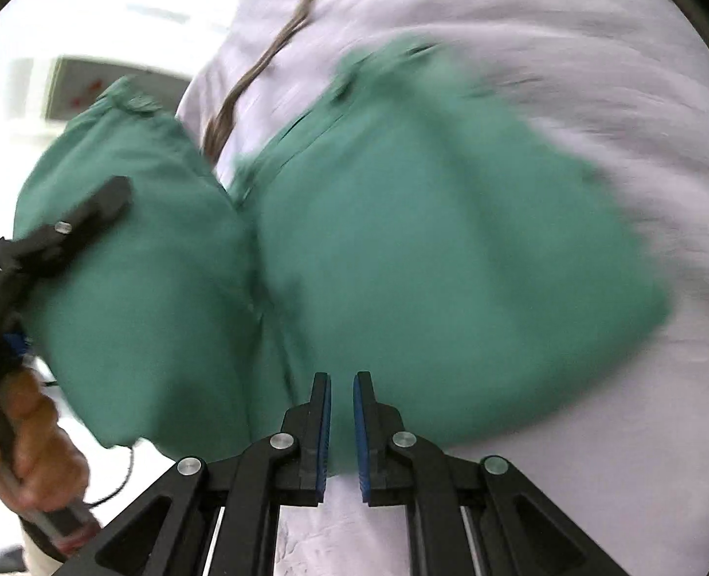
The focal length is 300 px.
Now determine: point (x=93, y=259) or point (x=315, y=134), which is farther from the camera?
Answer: point (x=315, y=134)
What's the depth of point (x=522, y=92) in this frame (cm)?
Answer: 12.1
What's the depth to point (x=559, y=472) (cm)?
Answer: 7.9
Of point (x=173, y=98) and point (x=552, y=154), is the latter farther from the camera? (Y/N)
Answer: N.
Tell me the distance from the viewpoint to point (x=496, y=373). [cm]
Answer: 10.6
